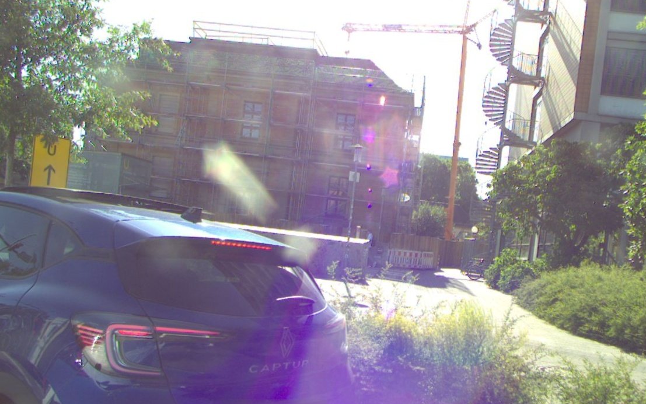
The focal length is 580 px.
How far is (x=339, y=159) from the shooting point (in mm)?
38594

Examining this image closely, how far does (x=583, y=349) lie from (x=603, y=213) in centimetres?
1474

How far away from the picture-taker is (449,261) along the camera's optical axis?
46571 millimetres

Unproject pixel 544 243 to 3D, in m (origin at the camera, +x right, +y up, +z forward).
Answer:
(11.26, -2.01, 28.45)

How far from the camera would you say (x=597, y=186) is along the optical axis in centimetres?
2058

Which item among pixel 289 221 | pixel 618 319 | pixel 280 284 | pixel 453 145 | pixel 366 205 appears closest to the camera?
pixel 280 284

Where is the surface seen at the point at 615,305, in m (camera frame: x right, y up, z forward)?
(5.79, -1.95, 10.86)

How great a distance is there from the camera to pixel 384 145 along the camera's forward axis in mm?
38249

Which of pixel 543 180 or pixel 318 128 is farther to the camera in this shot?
pixel 318 128

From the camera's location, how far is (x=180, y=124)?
40.7m

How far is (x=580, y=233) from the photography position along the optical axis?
23.0 metres

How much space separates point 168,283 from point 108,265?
261 mm

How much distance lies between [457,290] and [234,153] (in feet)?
69.4

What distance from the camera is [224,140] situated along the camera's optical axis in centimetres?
3918

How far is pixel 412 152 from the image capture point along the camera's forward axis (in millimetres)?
40800

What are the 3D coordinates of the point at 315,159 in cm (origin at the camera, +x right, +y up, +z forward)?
(-46, 270, 3886)

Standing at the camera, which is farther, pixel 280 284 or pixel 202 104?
pixel 202 104

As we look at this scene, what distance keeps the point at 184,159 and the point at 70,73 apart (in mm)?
30036

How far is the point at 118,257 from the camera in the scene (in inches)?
96.7

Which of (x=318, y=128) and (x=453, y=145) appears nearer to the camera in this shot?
(x=318, y=128)

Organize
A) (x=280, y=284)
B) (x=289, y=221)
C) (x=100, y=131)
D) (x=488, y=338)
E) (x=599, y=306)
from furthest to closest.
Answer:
(x=289, y=221) > (x=100, y=131) > (x=599, y=306) > (x=488, y=338) > (x=280, y=284)

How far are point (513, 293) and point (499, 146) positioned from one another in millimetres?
13753

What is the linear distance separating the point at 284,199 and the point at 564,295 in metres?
26.4
